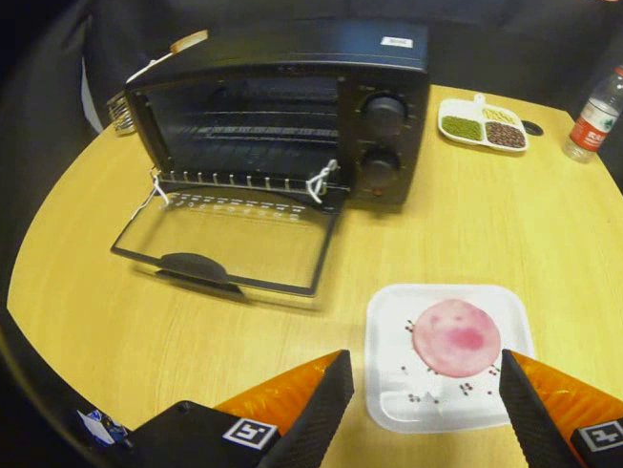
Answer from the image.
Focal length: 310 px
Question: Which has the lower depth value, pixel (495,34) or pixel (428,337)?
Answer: Pixel (428,337).

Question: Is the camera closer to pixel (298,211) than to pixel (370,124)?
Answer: No.

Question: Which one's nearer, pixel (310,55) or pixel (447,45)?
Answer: Pixel (310,55).

